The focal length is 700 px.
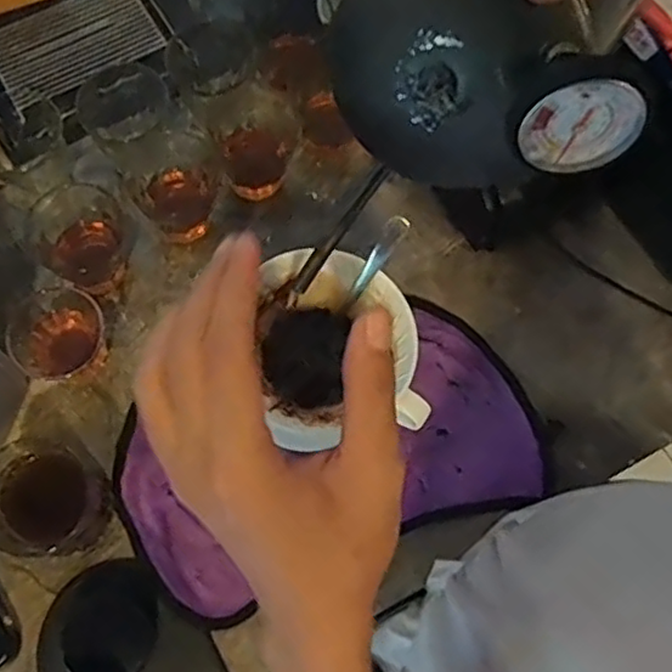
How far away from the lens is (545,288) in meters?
0.639

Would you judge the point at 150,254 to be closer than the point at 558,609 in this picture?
No

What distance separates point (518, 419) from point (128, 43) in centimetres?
47.8

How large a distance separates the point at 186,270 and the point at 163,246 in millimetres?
35

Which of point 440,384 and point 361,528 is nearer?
point 361,528

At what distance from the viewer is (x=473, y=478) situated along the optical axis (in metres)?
0.578

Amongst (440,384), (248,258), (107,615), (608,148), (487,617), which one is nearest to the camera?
(608,148)

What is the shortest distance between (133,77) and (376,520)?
1.626ft

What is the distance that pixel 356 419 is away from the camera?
26.7 centimetres

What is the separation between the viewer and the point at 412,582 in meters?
0.556

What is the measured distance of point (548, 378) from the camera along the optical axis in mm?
612

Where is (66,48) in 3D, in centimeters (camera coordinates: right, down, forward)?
(-25.0, -26.7, 61.9)

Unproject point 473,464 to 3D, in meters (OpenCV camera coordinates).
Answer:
(0.108, 0.104, 0.580)

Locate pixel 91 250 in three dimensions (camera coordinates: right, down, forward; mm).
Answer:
(-215, -75, 592)

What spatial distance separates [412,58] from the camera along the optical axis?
0.770 feet

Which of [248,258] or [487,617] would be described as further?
[487,617]

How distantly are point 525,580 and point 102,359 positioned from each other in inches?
14.31

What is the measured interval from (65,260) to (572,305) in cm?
44.2

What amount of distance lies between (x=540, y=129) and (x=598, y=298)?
0.459 m

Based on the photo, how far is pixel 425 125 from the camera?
0.248 metres

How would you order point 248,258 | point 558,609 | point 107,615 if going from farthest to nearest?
point 107,615 → point 558,609 → point 248,258

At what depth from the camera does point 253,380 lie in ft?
0.810

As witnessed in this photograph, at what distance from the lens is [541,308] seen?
2.073 feet
